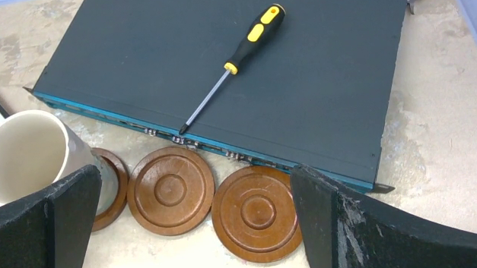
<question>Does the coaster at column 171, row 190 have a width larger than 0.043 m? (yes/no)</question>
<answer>Yes</answer>
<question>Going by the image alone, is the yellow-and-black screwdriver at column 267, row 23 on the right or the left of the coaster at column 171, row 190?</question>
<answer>Right</answer>
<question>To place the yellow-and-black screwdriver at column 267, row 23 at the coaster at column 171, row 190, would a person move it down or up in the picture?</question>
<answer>Down</answer>
